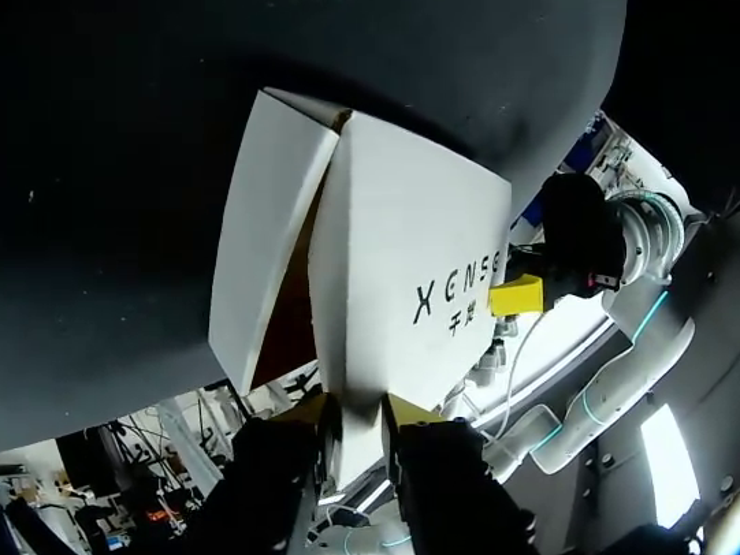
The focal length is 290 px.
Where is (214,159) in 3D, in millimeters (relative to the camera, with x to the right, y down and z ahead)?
(-53, -41, 83)

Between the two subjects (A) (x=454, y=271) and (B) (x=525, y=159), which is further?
(B) (x=525, y=159)

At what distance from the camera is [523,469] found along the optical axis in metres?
3.20

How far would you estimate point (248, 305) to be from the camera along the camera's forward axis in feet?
0.33

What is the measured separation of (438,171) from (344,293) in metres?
0.06

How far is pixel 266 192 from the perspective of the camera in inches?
3.12

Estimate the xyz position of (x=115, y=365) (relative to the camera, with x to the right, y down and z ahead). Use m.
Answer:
(-0.138, 0.046, 0.106)

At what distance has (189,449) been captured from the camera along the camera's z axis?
675 millimetres

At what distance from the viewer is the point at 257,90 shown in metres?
0.07

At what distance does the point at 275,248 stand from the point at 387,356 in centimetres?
5.5

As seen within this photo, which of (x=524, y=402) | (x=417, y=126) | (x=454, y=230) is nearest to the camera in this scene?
(x=454, y=230)

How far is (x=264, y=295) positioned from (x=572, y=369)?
5.09m

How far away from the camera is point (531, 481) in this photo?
2.75 m

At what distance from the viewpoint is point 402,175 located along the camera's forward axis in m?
0.08

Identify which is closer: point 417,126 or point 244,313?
point 244,313

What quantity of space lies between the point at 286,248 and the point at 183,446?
100.2 centimetres

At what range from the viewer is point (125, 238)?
7.5 cm

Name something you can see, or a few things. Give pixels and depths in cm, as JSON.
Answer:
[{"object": "lid", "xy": [398, 242], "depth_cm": 8.9}]
